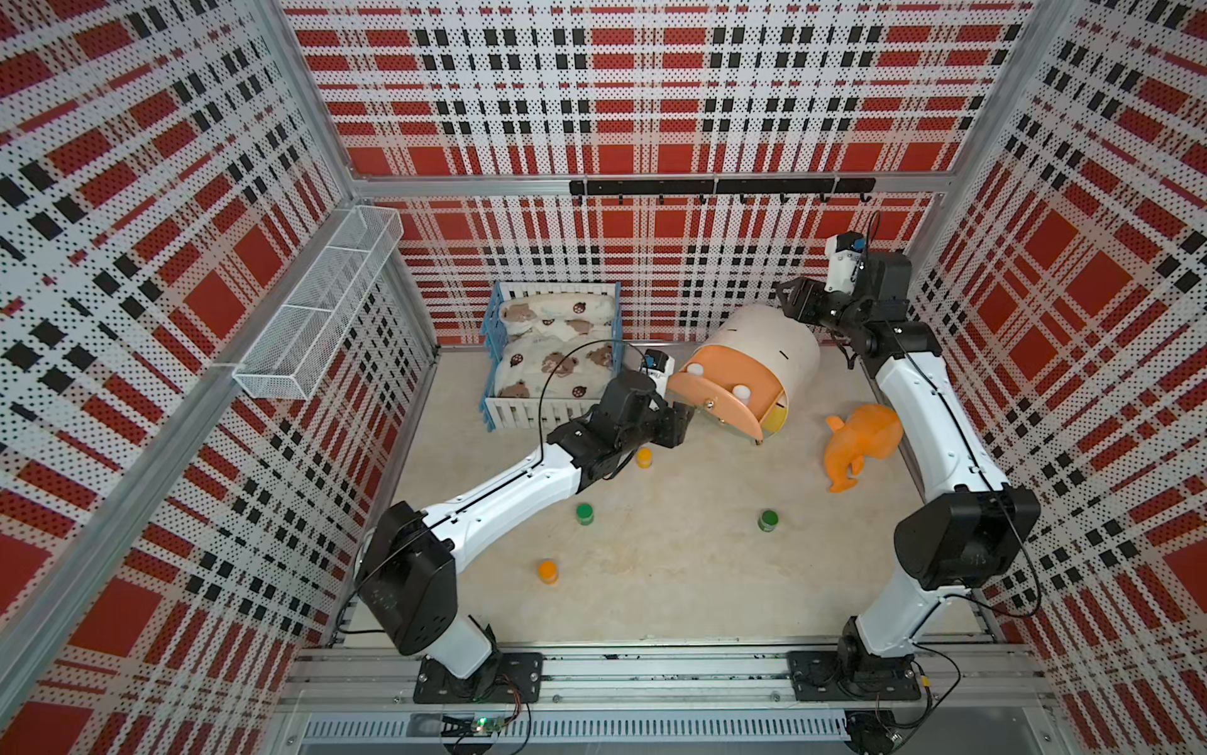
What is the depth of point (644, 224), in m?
1.017
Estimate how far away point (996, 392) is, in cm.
83.4
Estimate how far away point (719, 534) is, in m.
0.907
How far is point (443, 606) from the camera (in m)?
0.447
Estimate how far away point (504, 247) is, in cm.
106.8
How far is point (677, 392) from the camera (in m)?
0.911
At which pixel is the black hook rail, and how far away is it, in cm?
(579, 189), 89.8 cm
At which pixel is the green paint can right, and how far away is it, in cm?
(769, 521), 89.7 cm
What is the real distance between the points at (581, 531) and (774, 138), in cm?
84.3
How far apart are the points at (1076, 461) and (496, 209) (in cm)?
111.5
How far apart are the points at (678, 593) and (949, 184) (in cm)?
95.4
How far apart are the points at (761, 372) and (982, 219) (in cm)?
50.8
